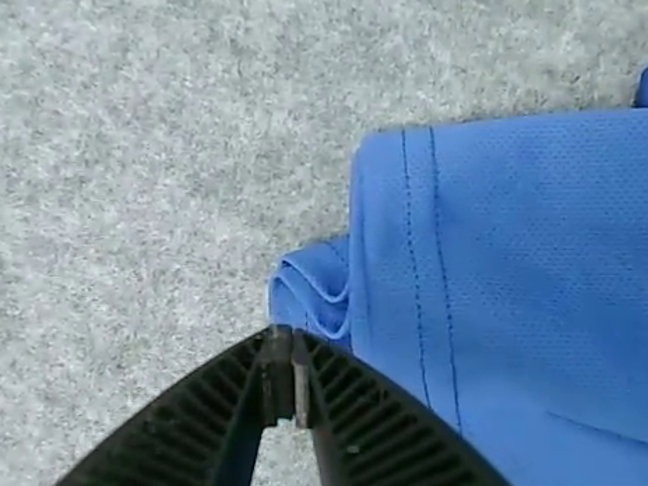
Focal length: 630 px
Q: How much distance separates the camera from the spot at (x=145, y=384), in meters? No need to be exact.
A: Roughly 0.19 meters
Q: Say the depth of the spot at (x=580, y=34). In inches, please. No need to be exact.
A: Roughly 6 inches
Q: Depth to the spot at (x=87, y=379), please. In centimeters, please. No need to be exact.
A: Roughly 19 centimeters
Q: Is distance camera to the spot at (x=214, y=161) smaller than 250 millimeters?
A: Yes
